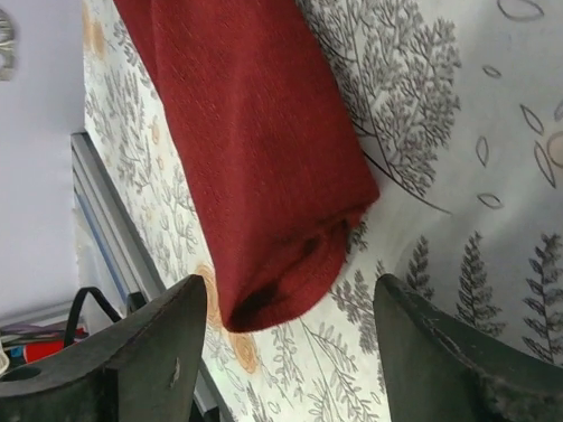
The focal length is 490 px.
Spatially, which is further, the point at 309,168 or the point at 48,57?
the point at 48,57

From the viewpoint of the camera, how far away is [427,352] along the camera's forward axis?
0.089m

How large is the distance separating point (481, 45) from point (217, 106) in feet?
0.319

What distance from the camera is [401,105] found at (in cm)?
13.5

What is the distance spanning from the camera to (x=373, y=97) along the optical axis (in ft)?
0.472

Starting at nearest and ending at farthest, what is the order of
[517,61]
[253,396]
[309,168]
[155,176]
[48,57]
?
[517,61], [309,168], [253,396], [155,176], [48,57]

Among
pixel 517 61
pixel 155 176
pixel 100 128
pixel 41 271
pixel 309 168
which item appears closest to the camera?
pixel 517 61

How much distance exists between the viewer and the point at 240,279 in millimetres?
161

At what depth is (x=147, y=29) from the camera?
21.9 centimetres

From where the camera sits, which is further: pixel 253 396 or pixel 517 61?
pixel 253 396

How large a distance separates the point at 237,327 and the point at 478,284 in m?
0.090

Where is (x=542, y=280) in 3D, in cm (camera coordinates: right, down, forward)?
(6.0, 1.6, 10.9)

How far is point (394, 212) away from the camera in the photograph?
5.69 inches

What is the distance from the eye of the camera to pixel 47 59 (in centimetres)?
45.3

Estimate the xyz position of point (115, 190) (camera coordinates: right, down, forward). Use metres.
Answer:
(-0.144, -0.017, 0.426)

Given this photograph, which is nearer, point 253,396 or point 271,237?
point 271,237

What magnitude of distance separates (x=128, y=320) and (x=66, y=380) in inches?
1.44

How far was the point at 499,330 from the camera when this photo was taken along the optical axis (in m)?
0.121

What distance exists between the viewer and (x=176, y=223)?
0.304 m

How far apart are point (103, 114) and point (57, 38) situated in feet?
0.356

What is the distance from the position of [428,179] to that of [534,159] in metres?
0.031

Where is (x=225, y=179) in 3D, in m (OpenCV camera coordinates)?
(-0.021, -0.012, 0.181)

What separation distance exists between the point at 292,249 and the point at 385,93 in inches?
2.17
